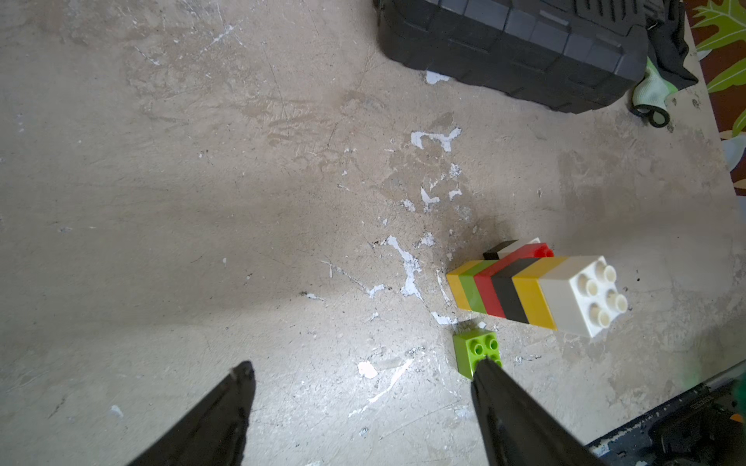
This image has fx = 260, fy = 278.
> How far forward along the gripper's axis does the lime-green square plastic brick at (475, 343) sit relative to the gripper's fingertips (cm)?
9.3cm
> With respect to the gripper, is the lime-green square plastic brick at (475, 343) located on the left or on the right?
Right
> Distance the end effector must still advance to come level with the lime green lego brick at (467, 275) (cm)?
11.3cm
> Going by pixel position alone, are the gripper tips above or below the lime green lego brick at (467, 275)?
Below
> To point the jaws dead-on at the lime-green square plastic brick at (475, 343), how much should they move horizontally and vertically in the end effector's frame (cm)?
8.8cm to the right, 9.3cm down
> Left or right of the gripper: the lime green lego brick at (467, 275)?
Right
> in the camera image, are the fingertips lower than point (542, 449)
No
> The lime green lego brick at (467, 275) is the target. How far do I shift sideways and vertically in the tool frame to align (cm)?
8.0cm to the right, 4.2cm down
